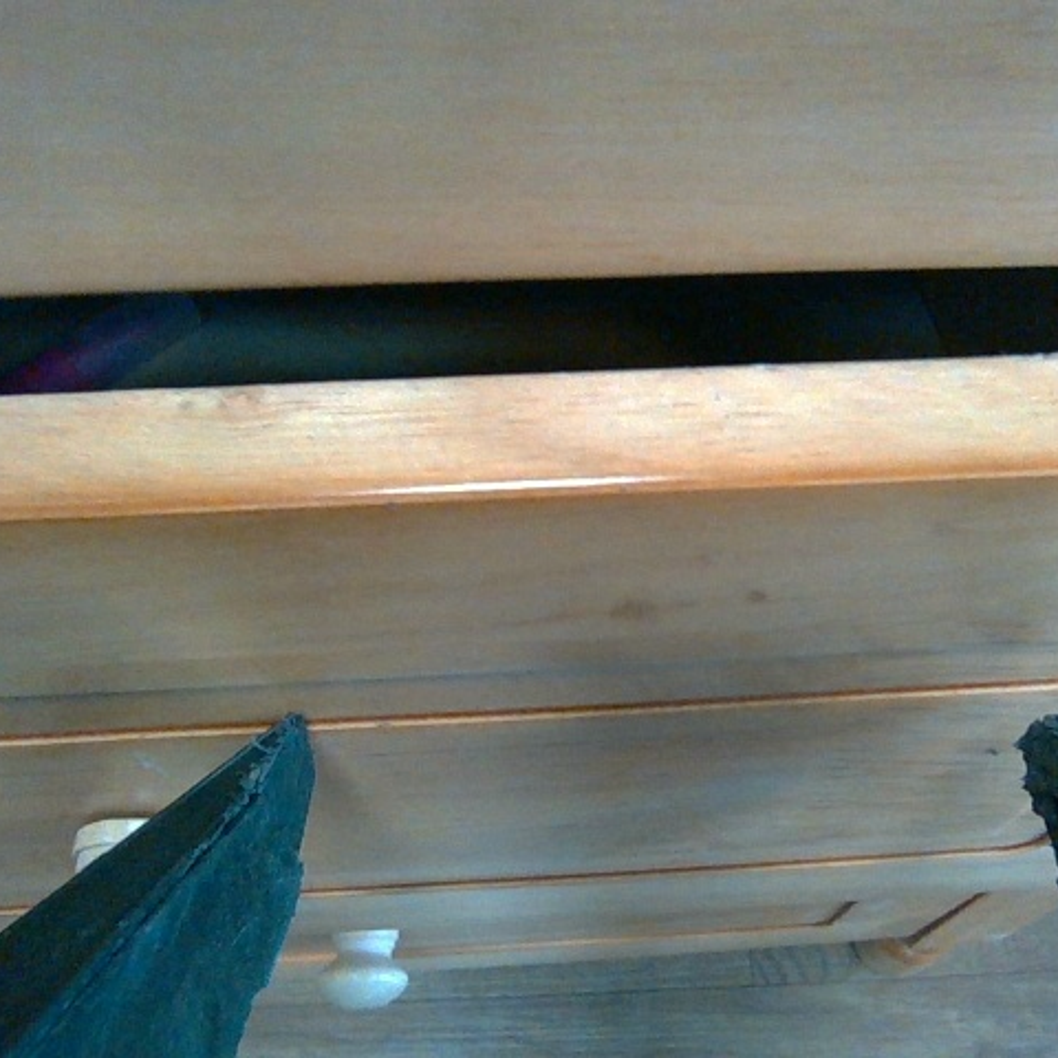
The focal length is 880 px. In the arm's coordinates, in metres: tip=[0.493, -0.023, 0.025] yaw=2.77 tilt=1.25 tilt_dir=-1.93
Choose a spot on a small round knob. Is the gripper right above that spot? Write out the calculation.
Small round knob: pixel (362, 979)
Spot straight below the gripper: (655, 736)
Error right in the image ≈ -0.072 m
Error up in the image ≈ 0.015 m, after correcting for the viewing angle (in raw pixels, the point is below the landing spot)
Image right, in the arm's axes = (cos(yaw), sin(yaw)) = (cos(2.77), sin(2.77)) = (-0.932, 0.363)
Image up, in the arm's axes = (-sin(yaw), cos(yaw)) = (-0.363, -0.932)
Move = error right × image right + error up × image up = -0.072 × (-0.932, 0.363) + 0.015 × (-0.363, -0.932) = (0.062, -0.040) m
New position = tip + move = (0.493, -0.023) + (0.062, -0.040) = (0.555, -0.063) m
Length of the move = √(0.062² + (-0.040)²) = 0.074 m
Lined up (within 0.02 m)? 0.074 ≥ 0.02, so no
